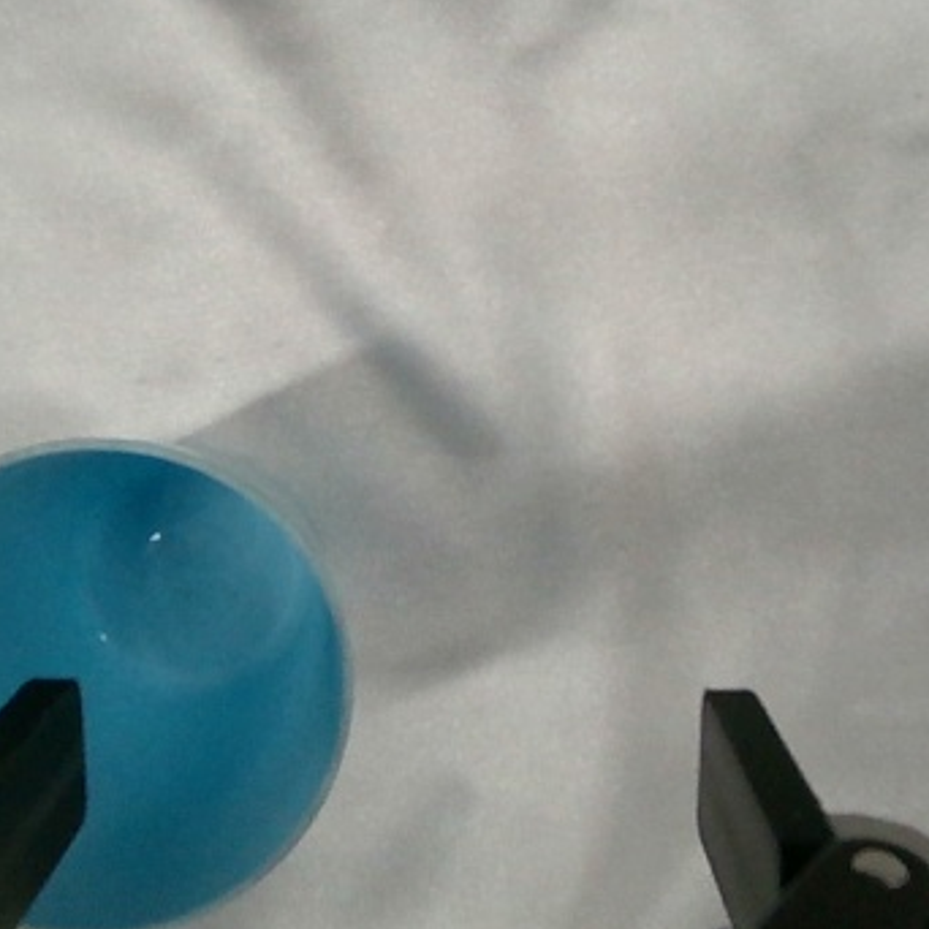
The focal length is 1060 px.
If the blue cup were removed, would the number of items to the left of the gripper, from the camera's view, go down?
yes

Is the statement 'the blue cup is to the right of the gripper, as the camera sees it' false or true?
false

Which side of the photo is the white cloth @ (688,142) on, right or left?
right

